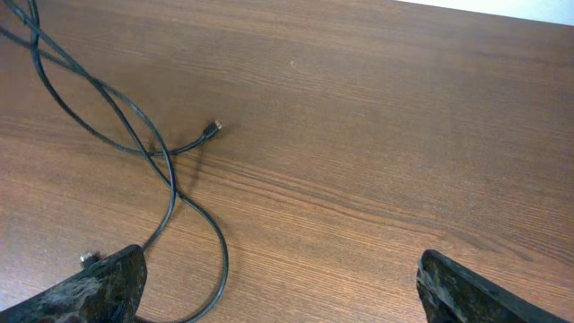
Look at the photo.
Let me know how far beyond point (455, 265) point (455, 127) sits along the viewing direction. It's 13.1 inches farther away.
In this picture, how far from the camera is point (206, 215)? 14.1 inches from the camera.
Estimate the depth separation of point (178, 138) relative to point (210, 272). Roughly 3.1 inches farther from the camera.
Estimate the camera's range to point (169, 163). It's about 15.2 inches away.
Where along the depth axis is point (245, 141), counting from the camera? Looks like 16.0 inches.
